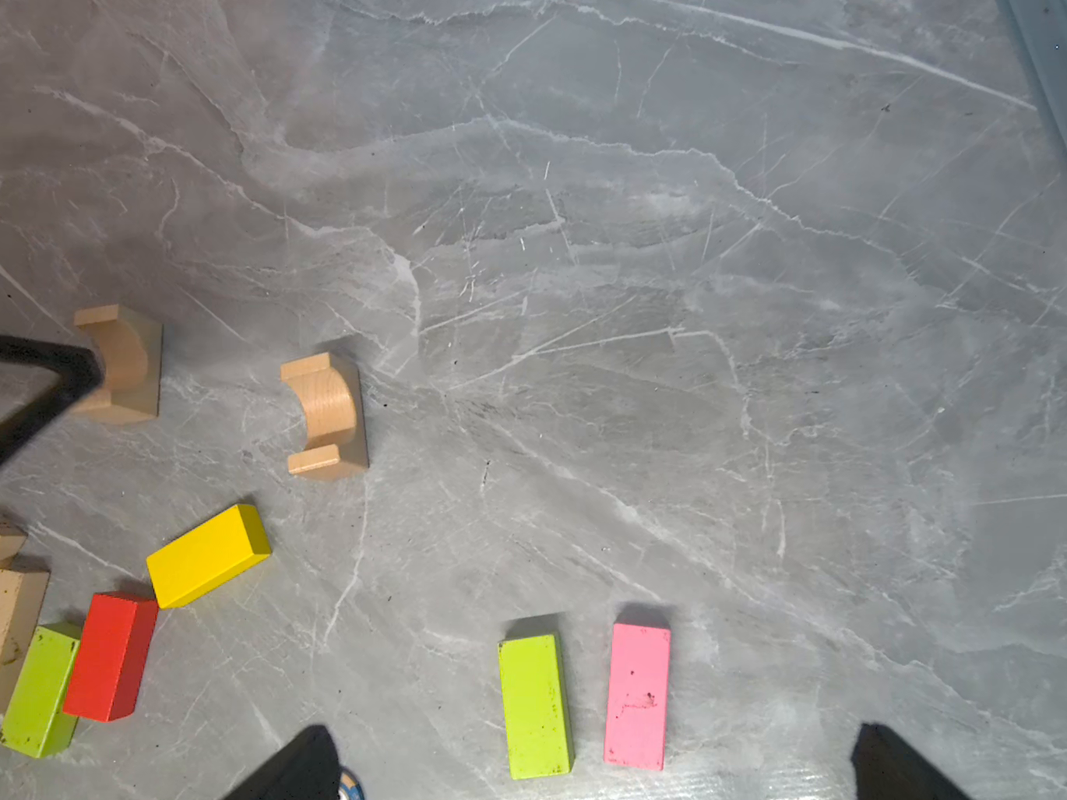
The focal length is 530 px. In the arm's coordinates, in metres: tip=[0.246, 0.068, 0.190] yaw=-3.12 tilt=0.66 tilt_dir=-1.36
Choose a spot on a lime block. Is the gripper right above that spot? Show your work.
Lime block: pixel (535, 703)
Spot straight below the gripper: (637, 629)
Offset right in the image ≈ -0.051 m
Offset up in the image ≈ -0.033 m
Image right, in the arm's axes = (cos(yaw), sin(yaw)) = (cos(-3.12), sin(-3.12)) = (-1.000, -0.022)
Image up, in the arm's axes = (-sin(yaw), cos(yaw)) = (0.022, -1.000)
Move = offset right × image right + offset up × image up = -0.051 × (-1.000, -0.022) + (-0.033) × (0.022, -1.000) = (0.050, 0.034) m
Goal = tip + move = (0.246, 0.068) + (0.050, 0.034) = (0.296, 0.102) m
Distance to move = √(0.050² + 0.034²) = 0.060 m
Lined up (within 0.02 m)? 0.060 ≥ 0.02, so no
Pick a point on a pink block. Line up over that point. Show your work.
Pink block: pixel (636, 696)
Spot straight below the gripper: (637, 629)
Offset right in the image ≈ -0.001 m
Offset up in the image ≈ -0.028 m
Image right, in the arm's axes = (cos(yaw), sin(yaw)) = (cos(-3.12), sin(-3.12)) = (-1.000, -0.022)
Image up, in the arm's axes = (-sin(yaw), cos(yaw)) = (0.022, -1.000)
Move = offset right × image right + offset up × image up = -0.001 × (-1.000, -0.022) + (-0.028) × (0.022, -1.000) = (0.000, 0.028) m
Goal = tip + move = (0.246, 0.068) + (0.000, 0.028) = (0.246, 0.096) m
Distance to move = √(0.000² + 0.028²) = 0.028 m
Already lined up (within 0.02 m)? 0.028 ≥ 0.02, so no
